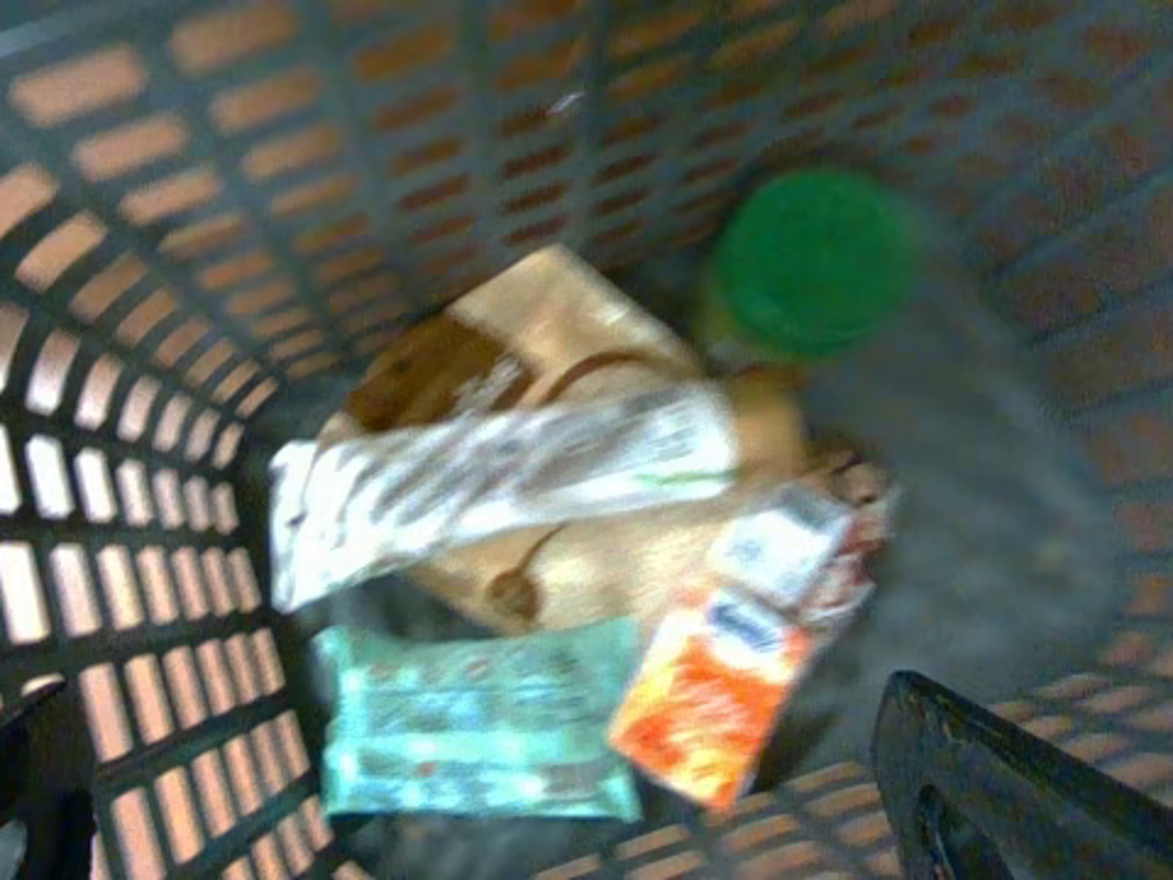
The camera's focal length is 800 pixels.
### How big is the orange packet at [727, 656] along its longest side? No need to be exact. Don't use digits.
Eight centimetres.

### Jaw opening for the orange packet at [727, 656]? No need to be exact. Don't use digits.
Five centimetres.

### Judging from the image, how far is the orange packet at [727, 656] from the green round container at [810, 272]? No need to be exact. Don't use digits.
Fifteen centimetres.

